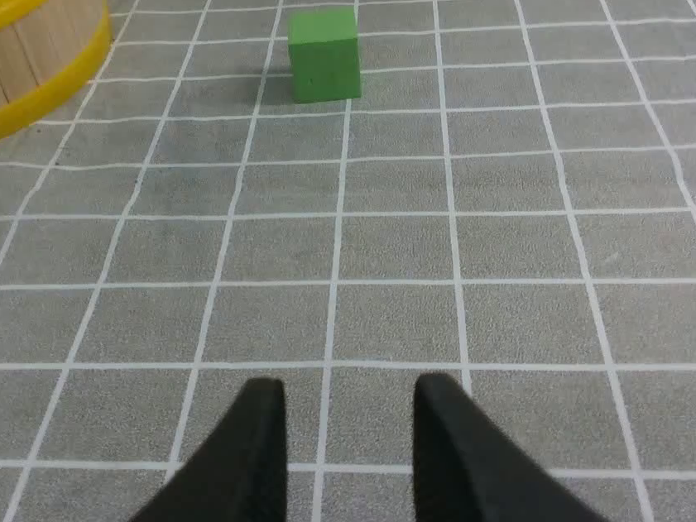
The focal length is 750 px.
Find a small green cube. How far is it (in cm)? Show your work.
Pixel: (325, 54)
Opposite edges: (320, 10), (329, 101)
Size in the image = sqrt((329 - 320)^2 + (101 - 10)^2) = 91 px
Actual size: about 4.6 cm
Distance from the camera = focal length * actual size / size in the image = 750 * 4.6 / 91 = 37.9 cm
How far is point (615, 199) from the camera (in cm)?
31.5
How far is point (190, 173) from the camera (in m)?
0.355
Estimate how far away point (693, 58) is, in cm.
38.7
